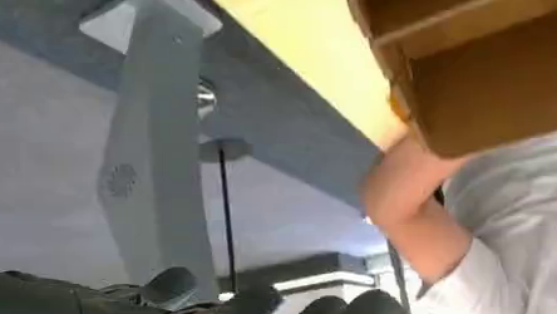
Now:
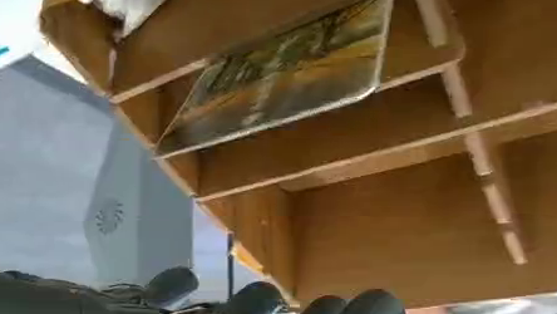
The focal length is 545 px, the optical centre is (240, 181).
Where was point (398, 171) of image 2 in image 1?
[513, 28]
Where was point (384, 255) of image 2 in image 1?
[509, 97]
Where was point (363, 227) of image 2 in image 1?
[486, 78]
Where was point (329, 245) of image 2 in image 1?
[455, 98]
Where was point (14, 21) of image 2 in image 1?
out of view
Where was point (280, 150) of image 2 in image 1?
out of view
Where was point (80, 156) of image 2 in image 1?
[71, 133]
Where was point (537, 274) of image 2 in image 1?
out of view
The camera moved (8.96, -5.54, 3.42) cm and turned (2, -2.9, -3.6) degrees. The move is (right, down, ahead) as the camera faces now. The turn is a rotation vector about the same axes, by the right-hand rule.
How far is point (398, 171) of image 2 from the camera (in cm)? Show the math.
In image 1: (513, 28)
Lens distortion: small
With the camera's turn undone = (513, 28) rotated by (-2, 2.9, 3.6) degrees = (555, 63)
Shift in x = 555 - 398 = 157 px
Pixels from centre = 555 - 240 = 315 px
Depth = (focal length · move right - pixels from centre · move ahead) / shift = (545 · 8.96 - 315 · 3.42) / 157 = (4883.2 - 1077.3) / 157 = 3805.9 / 157 = 24.2 cm
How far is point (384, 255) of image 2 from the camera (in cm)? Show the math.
In image 1: (509, 97)
Lens distortion: small
With the camera's turn undone = (509, 97) rotated by (-2, 2.9, 3.6) degrees = (547, 133)
Shift in x = 547 - 384 = 163 px
Pixels from centre = 547 - 240 = 307 px
Depth = (focal length · move right - pixels from centre · move ahead) / shift = (545 · 8.96 - 307 · 3.42) / 163 = (4883.2 - 1049.94) / 163 = 3833.26 / 163 = 23.5 cm
